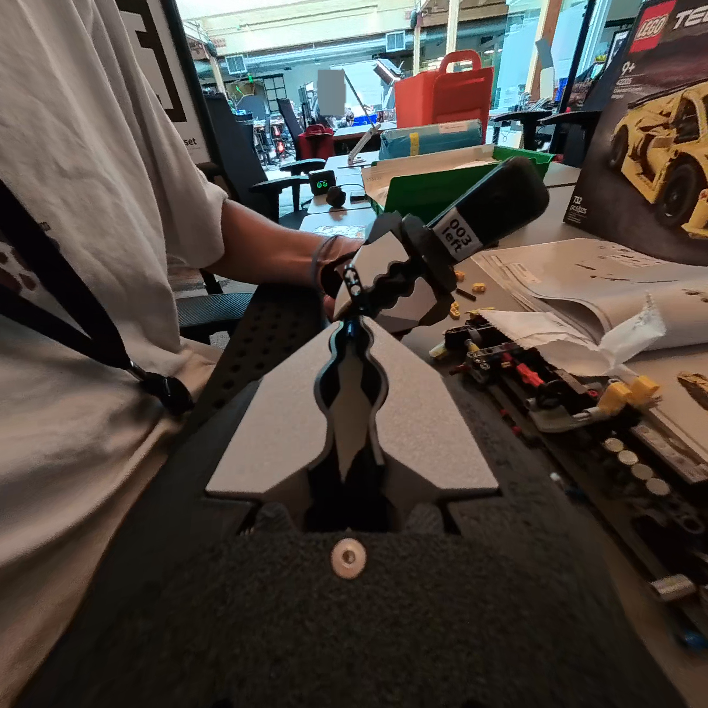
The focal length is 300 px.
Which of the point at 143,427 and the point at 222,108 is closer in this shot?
the point at 143,427

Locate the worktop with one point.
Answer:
[538, 223]

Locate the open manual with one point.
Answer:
[597,283]

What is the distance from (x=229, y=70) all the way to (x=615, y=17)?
5756mm

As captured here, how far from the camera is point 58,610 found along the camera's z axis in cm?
15.1

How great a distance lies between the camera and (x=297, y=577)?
0.156ft

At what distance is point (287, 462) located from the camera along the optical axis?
0.070m

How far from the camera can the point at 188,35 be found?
15.157 ft

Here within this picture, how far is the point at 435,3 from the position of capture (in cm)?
473.6

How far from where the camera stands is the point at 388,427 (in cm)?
7.9

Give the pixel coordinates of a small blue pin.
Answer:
(351, 329)

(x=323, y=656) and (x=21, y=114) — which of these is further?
(x=21, y=114)

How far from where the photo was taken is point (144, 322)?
0.251 m

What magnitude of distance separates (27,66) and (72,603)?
0.294m

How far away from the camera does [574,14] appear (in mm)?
4017

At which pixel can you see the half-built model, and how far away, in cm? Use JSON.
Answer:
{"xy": [536, 379], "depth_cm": 20.8}

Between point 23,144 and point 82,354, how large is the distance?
0.390 feet

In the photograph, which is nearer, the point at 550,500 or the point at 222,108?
the point at 550,500

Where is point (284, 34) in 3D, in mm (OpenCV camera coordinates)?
(-1115, -5094, 4741)

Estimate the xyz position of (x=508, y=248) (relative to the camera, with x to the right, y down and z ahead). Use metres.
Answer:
(0.244, -0.167, 0.470)

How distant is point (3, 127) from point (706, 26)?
2.047 ft
